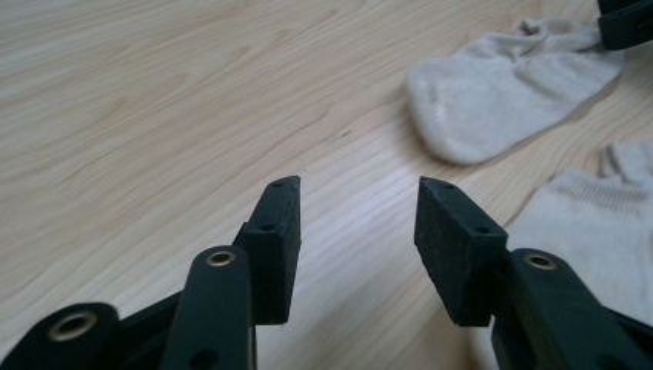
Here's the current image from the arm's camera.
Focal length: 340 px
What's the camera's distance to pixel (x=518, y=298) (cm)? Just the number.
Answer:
6.2
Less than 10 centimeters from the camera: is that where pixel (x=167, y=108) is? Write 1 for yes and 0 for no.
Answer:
0
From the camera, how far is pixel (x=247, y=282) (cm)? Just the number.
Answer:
6.2
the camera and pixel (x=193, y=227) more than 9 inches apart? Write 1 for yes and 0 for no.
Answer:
0
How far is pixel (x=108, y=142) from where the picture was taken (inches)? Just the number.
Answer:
7.5
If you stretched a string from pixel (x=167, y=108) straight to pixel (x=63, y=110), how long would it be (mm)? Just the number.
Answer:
66
